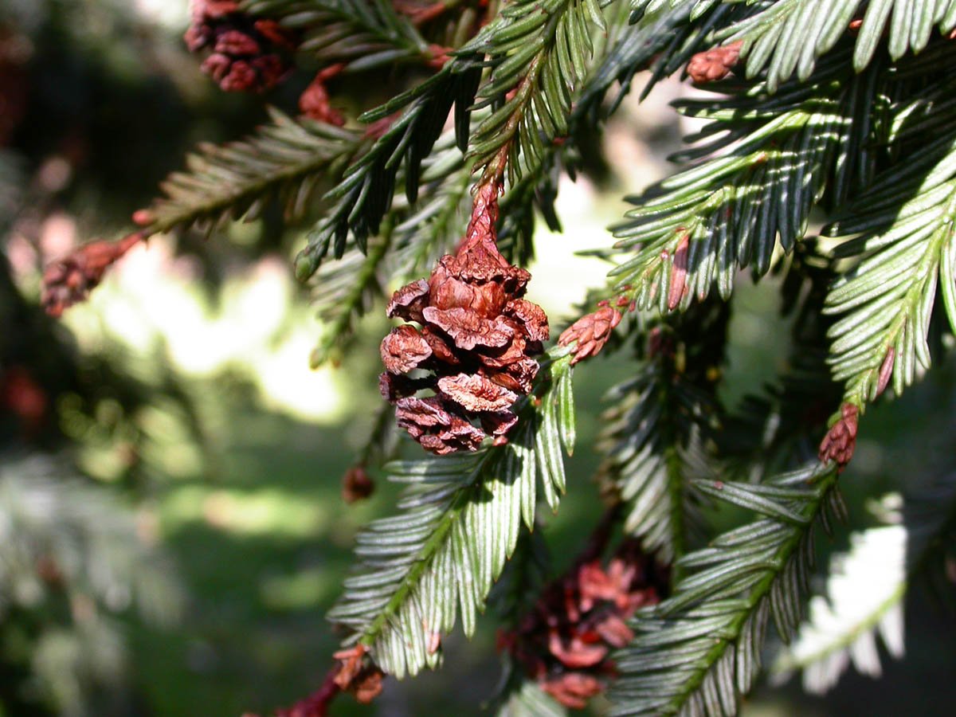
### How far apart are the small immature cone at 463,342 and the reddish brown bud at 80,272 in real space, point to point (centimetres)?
6.3 cm

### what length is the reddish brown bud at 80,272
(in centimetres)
1.5 cm

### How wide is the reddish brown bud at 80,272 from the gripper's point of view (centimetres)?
0.5 cm

